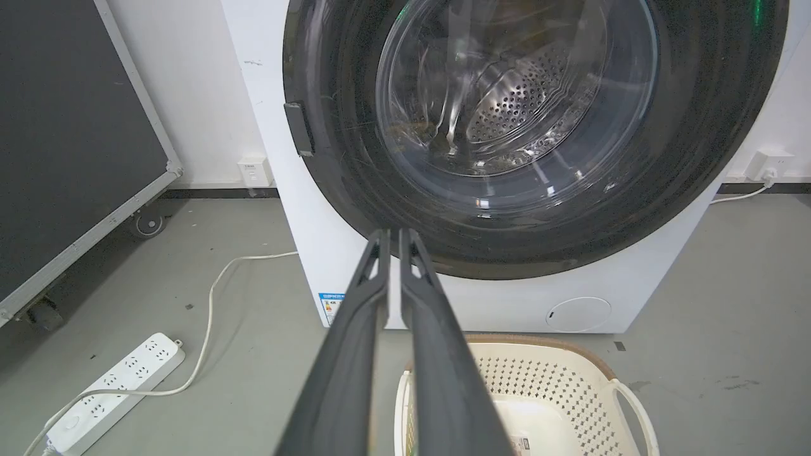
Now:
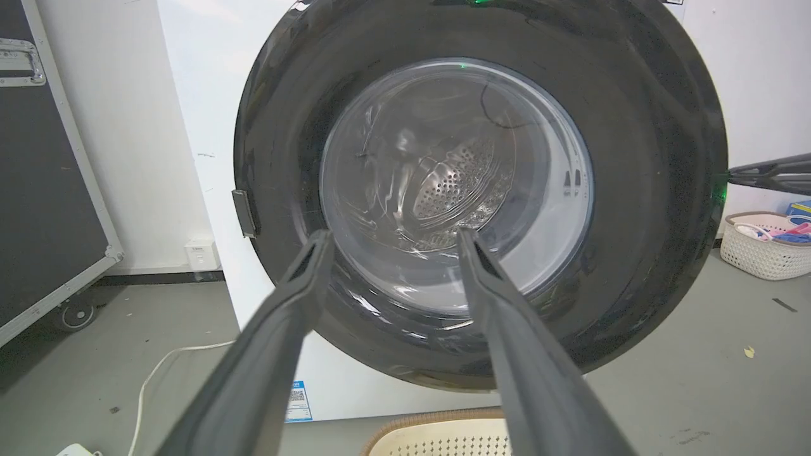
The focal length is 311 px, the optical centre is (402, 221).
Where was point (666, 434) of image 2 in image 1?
[710, 379]
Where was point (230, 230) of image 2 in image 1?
[283, 146]
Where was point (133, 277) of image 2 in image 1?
[193, 191]
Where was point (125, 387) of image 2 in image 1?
[197, 288]
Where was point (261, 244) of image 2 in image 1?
[315, 163]
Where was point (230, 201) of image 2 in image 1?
[282, 115]
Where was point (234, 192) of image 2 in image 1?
[287, 106]
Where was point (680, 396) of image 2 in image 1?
[732, 345]
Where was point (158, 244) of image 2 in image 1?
[212, 160]
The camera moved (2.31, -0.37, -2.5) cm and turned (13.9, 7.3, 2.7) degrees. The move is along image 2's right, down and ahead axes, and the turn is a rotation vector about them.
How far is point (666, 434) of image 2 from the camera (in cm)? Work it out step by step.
In image 1: (710, 379)
Lens distortion: too large to triangulate
Depth ≈ 55.2 cm
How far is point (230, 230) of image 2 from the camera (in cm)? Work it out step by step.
In image 1: (283, 146)
Lens distortion: small
Corrected for the turn = (283, 146) rotated by (-13.9, -7.3, -2.7) degrees = (237, 228)
Disparity in x = 237 − 230 = 7 px, too small to triangulate
Depth ≈ 41.0 cm
